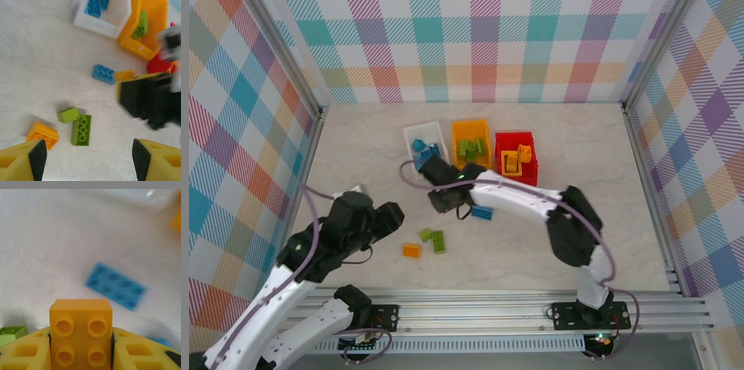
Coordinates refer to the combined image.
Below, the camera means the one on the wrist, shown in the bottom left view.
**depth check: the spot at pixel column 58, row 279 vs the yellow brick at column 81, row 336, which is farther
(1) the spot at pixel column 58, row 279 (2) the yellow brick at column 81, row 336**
1

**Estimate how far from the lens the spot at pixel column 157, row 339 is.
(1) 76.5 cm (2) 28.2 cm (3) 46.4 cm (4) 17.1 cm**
4

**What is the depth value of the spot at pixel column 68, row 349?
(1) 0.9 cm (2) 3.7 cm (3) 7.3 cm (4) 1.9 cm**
3

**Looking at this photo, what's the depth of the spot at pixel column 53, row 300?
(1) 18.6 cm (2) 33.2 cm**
1

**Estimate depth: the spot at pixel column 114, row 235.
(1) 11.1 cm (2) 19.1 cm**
2

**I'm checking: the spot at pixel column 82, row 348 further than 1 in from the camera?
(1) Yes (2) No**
1

